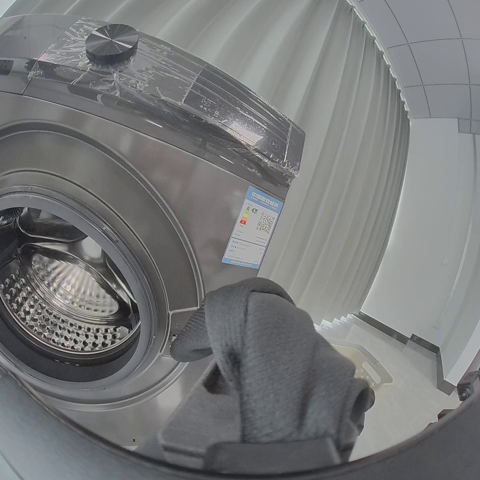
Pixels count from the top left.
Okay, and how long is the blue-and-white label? 11.0 centimetres
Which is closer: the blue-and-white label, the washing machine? the washing machine
